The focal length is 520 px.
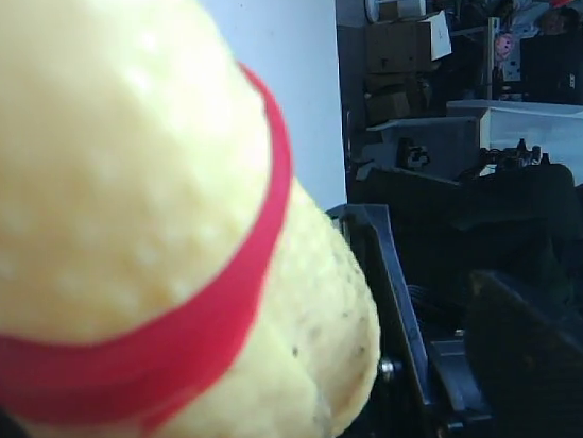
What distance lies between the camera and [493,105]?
321.2cm

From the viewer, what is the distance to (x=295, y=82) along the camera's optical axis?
24.71 inches

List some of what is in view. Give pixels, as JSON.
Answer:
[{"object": "red collar", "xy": [256, 257]}]

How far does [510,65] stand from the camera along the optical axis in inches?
133.10

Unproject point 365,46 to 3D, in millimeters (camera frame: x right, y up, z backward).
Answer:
(455, 1058, -3180)

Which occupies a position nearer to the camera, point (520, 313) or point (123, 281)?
point (123, 281)

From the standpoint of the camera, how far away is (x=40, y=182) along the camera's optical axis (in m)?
0.058

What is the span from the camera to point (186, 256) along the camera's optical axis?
70 millimetres

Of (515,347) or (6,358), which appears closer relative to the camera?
(6,358)

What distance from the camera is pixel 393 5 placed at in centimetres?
324.2

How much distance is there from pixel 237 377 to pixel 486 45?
12.237ft

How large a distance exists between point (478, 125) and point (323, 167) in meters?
2.677

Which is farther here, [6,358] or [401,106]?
[401,106]

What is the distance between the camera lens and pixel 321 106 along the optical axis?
71.6 cm

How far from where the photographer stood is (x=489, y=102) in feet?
10.717

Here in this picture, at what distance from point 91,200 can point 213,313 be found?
2.4cm

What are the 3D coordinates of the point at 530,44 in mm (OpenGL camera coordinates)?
(1513, 1110, -3347)

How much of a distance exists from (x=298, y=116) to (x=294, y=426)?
57.4cm
